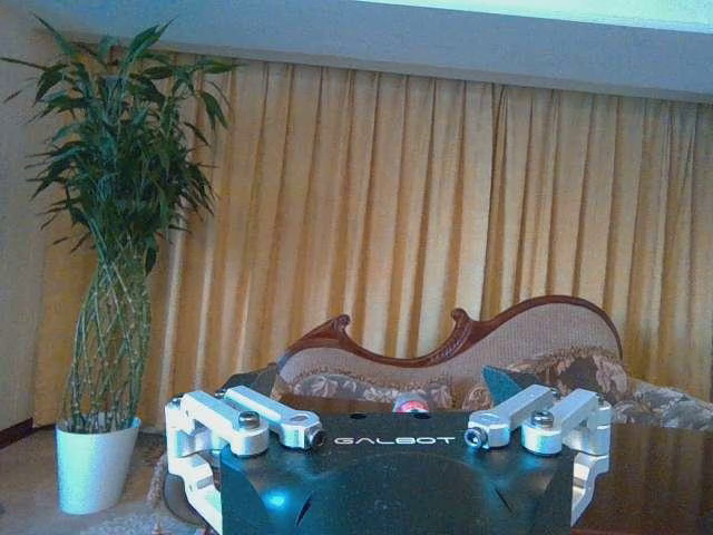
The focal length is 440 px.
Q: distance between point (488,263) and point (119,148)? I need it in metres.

2.04

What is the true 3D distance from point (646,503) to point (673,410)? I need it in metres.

1.14

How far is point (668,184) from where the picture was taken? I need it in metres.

2.74

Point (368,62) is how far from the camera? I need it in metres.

2.57

